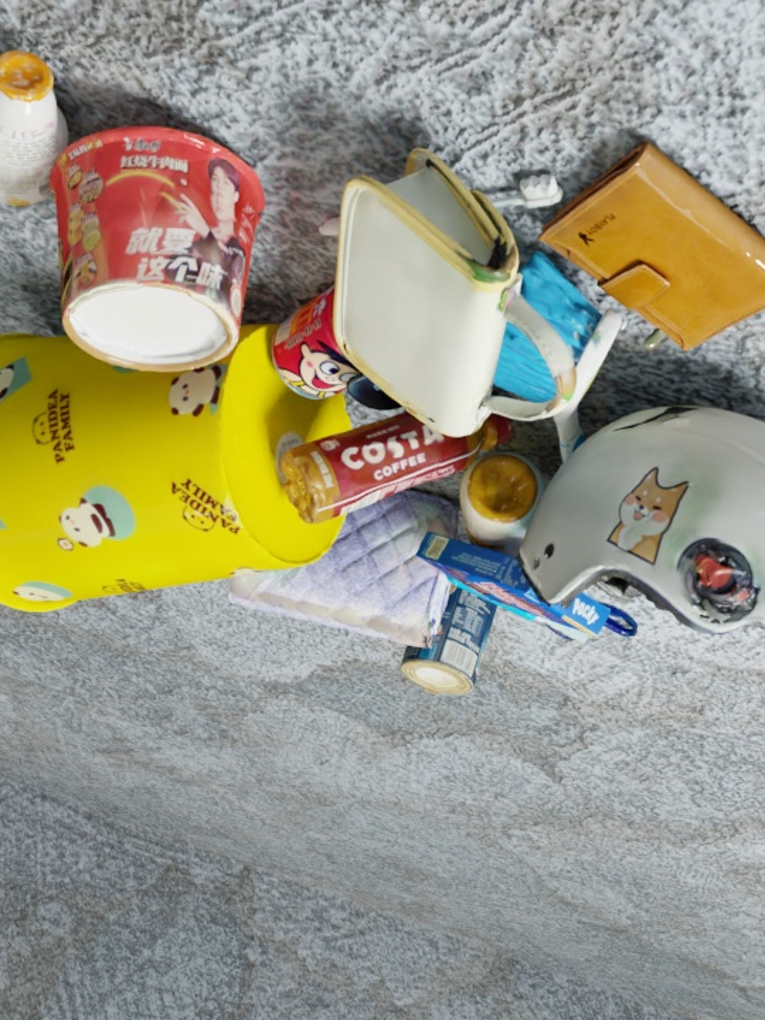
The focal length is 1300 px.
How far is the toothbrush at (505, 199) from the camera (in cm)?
82.5
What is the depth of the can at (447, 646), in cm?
127.8
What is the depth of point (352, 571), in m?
1.131
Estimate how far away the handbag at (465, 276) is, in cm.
79.7
